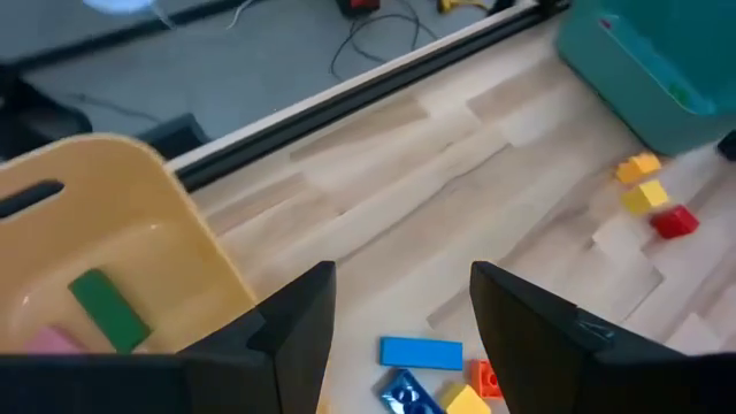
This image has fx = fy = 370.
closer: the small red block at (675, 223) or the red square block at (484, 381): the red square block
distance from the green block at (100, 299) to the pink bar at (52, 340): 42 mm
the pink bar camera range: 291 mm
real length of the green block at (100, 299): 75 mm
